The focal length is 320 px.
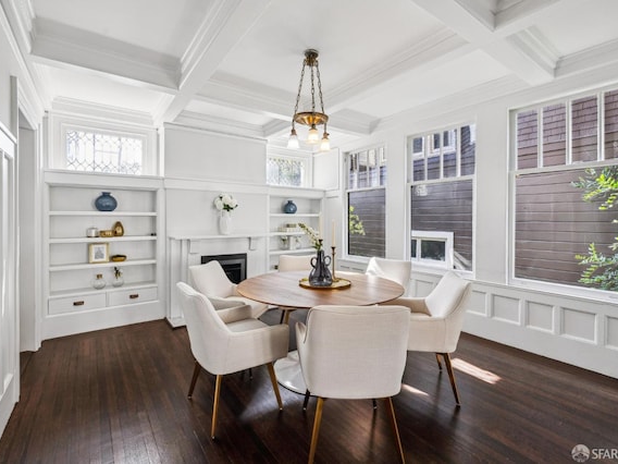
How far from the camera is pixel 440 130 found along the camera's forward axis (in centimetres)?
409

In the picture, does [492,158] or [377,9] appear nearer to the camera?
[377,9]

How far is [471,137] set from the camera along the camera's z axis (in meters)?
3.81

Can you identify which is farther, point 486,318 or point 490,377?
point 486,318

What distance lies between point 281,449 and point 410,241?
3.26 metres

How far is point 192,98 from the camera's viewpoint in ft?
10.4

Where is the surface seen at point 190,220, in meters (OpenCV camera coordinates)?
(-1.63, -0.16, 4.31)

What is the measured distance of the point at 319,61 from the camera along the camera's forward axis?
2.85 metres

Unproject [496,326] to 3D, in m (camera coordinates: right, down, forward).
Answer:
(2.03, 1.02, 3.54)

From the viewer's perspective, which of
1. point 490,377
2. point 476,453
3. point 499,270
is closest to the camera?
point 476,453

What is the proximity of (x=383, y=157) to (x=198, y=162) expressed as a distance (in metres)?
2.68

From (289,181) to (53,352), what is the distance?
403cm

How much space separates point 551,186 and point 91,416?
437 centimetres

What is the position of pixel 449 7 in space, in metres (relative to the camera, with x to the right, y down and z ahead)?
(0.83, -1.33, 1.92)

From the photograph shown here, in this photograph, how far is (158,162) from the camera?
4.28 metres

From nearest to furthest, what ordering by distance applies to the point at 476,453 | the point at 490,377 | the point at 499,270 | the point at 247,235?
the point at 476,453 → the point at 490,377 → the point at 499,270 → the point at 247,235

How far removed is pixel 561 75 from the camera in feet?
9.82

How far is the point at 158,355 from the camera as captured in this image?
307 centimetres

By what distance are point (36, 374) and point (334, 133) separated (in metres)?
4.80

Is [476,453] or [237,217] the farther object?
[237,217]

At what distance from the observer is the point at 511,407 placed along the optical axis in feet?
7.57

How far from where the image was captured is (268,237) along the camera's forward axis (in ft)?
16.0

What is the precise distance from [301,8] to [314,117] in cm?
72
